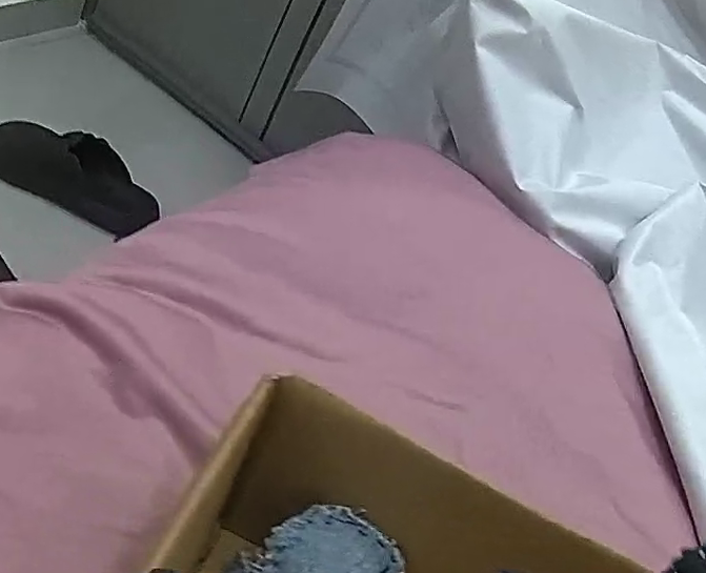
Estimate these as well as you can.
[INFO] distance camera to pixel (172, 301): 36.9 cm
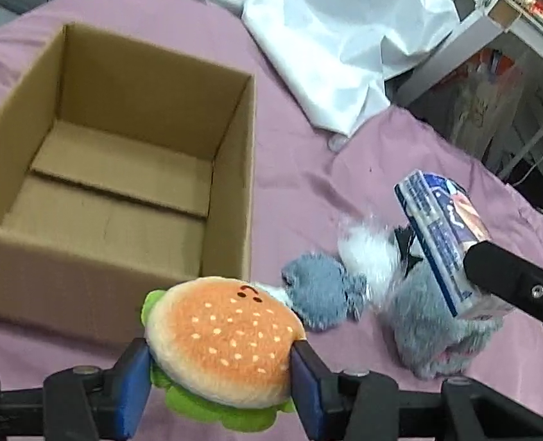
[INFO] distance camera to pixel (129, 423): 9.9 cm
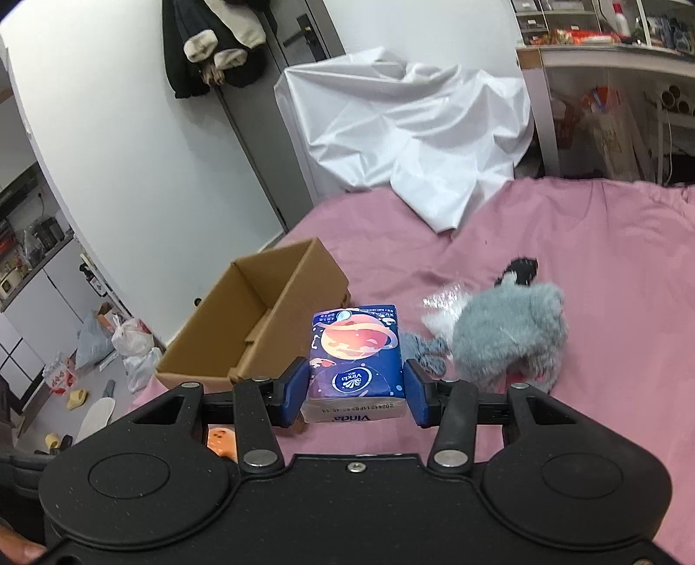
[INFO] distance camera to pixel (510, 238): 38.1 cm
